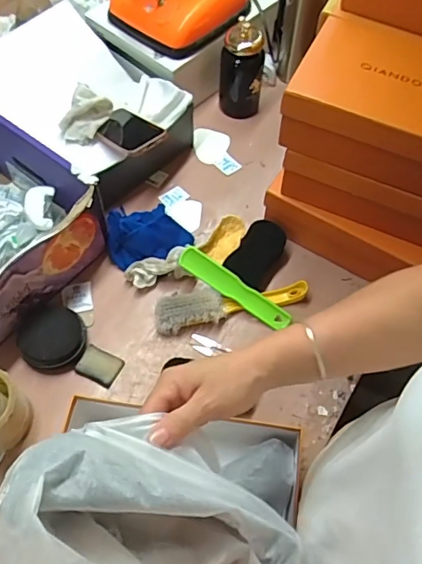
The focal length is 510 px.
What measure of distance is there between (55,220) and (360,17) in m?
0.536

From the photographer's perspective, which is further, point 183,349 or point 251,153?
point 251,153

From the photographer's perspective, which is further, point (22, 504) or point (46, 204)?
point (46, 204)

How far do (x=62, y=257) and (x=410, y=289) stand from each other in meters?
0.487

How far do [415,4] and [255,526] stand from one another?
66.8 cm

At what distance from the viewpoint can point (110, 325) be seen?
76.8 centimetres

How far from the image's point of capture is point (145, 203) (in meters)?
0.892

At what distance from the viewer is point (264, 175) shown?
921 mm

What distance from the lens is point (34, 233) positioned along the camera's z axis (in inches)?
31.50

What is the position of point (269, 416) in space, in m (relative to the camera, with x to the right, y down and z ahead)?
(0.082, 0.186, 0.693)

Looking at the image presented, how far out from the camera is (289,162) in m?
0.724

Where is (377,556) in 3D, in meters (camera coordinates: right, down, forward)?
(0.112, 0.184, 0.327)

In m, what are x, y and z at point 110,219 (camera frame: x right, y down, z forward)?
(-0.160, -0.098, 0.824)

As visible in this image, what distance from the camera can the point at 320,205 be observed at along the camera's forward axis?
758 millimetres

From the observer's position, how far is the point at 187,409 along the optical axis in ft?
1.312

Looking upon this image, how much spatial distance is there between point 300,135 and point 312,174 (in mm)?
66

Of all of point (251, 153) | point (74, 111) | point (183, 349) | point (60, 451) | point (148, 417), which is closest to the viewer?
point (60, 451)

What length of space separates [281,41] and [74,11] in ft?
1.381

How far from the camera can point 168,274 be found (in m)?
0.798

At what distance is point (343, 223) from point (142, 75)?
44.3 centimetres

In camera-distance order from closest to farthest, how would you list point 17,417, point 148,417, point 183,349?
1. point 148,417
2. point 17,417
3. point 183,349

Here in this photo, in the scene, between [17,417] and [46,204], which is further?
[46,204]

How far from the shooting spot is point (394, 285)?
45.7 cm
